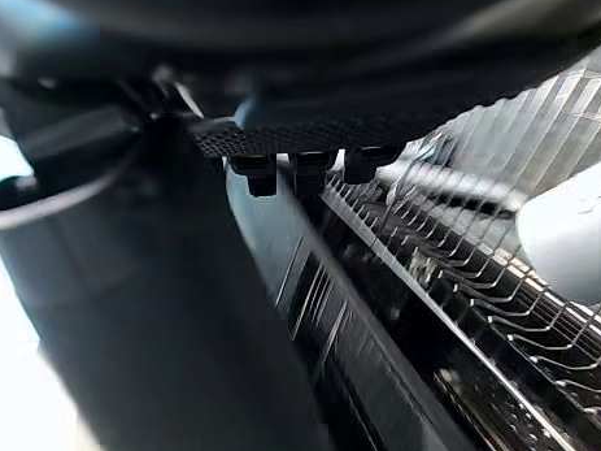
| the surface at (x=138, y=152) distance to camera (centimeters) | 5.7 |
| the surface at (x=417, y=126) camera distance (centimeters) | 7.2 |
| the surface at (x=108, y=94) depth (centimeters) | 5.1 |
